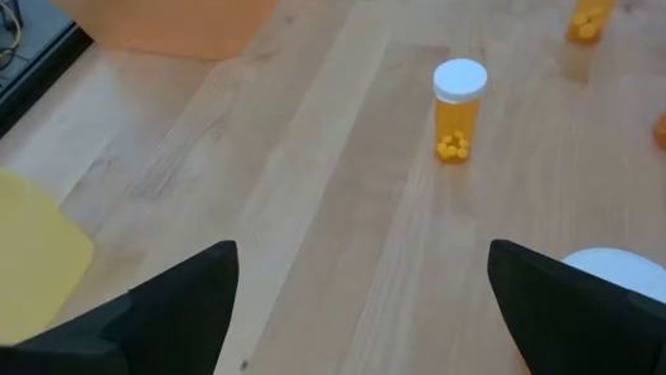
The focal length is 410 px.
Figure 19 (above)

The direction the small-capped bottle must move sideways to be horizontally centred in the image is left.
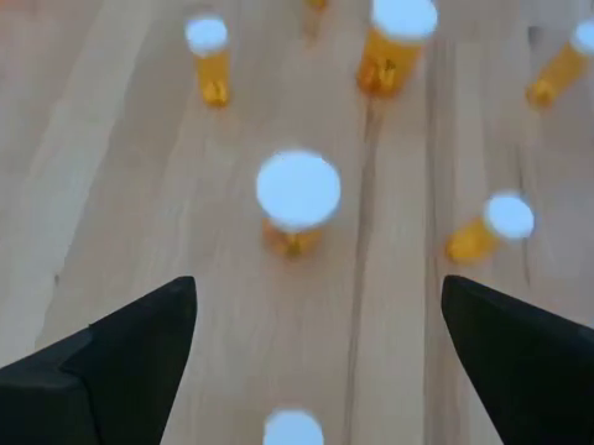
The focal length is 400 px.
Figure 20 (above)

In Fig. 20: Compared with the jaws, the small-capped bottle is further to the right in the image.
